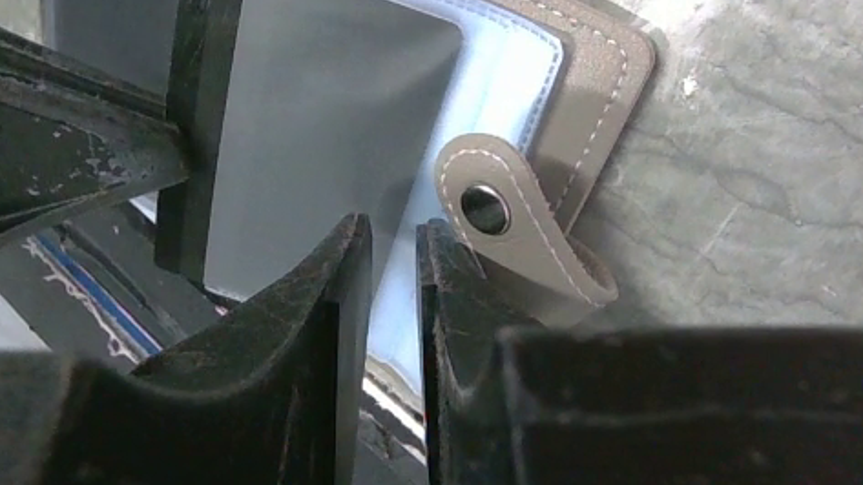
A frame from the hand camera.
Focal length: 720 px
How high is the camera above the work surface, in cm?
The camera is at 11.7 cm.

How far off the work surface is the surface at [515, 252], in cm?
Its height is 1.7 cm.

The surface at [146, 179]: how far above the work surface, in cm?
Its height is 3.9 cm.

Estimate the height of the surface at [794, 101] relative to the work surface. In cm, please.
Its height is 0.0 cm.

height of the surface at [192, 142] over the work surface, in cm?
Its height is 2.8 cm.

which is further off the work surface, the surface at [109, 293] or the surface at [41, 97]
The surface at [41, 97] is higher.

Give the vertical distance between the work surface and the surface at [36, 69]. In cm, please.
Its height is 5.0 cm.

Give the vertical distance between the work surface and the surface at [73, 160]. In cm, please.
It's 5.0 cm up.

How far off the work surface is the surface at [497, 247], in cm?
It's 1.7 cm up.

